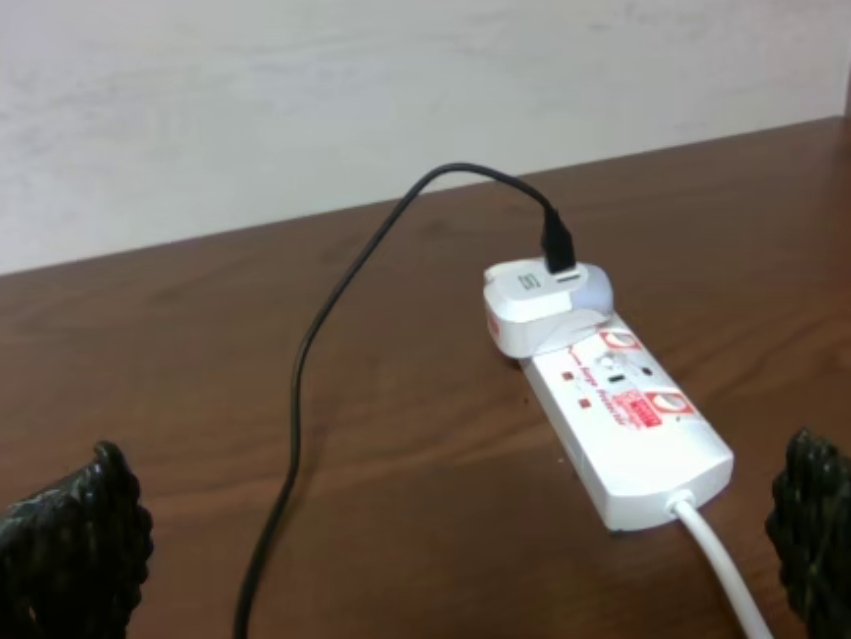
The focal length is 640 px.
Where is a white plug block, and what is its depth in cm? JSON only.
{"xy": [647, 453], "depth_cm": 28.1}
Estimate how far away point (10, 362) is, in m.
0.46
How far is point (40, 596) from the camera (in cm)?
7.4
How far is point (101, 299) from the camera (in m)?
0.53
